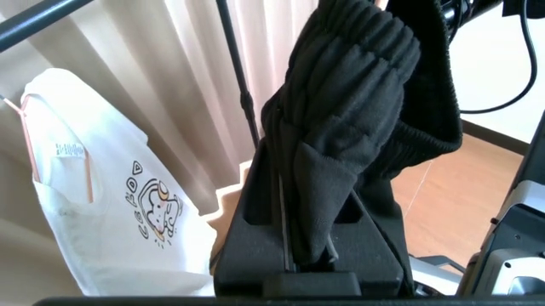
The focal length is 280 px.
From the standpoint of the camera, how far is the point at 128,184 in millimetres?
565

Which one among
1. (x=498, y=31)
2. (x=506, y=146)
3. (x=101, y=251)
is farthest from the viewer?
(x=506, y=146)

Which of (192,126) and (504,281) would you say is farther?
(192,126)

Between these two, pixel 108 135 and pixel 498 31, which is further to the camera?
pixel 498 31

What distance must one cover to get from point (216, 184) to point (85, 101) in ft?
3.03

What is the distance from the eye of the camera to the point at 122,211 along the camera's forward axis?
19.64 inches

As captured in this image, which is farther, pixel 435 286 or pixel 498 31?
pixel 498 31

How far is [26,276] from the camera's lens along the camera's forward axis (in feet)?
2.36

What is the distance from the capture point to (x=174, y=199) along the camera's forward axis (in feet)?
2.48

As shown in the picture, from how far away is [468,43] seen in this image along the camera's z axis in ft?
4.26

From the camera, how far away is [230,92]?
1.12m

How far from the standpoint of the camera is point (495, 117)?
4.732ft

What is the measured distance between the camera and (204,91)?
3.039ft

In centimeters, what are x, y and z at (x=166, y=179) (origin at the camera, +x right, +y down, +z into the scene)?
(-29.0, 7.6, 76.4)

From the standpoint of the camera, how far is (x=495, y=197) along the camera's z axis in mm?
1336

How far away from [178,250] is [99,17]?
1.898 ft

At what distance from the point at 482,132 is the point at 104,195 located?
1791 millimetres

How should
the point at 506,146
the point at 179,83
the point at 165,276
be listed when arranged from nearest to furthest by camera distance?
the point at 165,276 → the point at 179,83 → the point at 506,146

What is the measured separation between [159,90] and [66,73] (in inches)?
13.35

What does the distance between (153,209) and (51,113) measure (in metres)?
0.32

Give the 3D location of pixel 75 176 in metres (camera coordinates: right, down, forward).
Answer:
(-0.281, 0.035, 0.393)

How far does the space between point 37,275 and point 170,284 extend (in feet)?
1.73

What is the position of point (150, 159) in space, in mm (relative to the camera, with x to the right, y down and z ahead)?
(-304, 18, 693)
